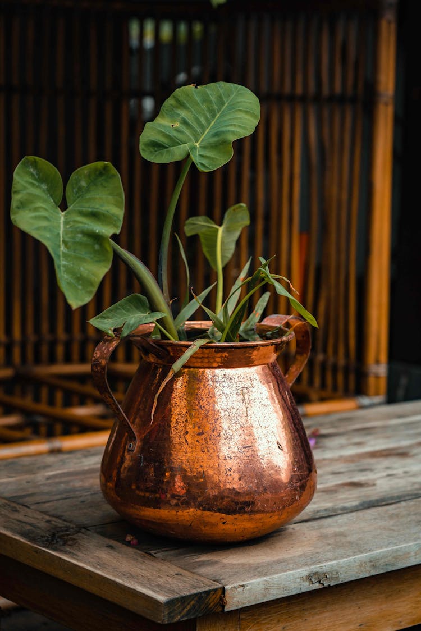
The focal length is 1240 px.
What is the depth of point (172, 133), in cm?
140.7
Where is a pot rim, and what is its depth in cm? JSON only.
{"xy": [212, 345], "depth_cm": 142.6}
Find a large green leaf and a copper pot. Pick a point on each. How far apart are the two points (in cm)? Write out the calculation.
Large green leaf: at (73, 223), depth ≈ 130.2 cm
Copper pot: at (207, 438), depth ≈ 142.0 cm
Offset across the image ≈ 27.6 cm
Depth offset = 142.0 − 130.2 = 11.8 cm
Total distance = √(offset across the image² + depth offset²) = √(27.6² + 11.8²) = 30.0 cm
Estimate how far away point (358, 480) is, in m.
1.73
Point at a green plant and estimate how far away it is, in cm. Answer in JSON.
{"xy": [104, 213], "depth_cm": 131.3}
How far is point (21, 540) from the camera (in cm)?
145.7
